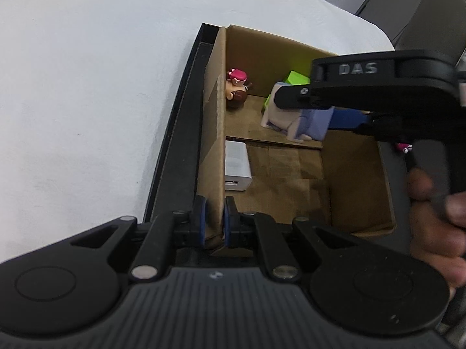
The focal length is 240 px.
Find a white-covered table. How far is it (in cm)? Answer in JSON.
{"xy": [72, 90], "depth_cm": 26.1}
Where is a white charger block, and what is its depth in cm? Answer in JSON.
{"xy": [236, 166], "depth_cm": 22.0}
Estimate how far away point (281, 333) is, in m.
0.039
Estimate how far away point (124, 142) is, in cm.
25.0
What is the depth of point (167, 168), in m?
0.245
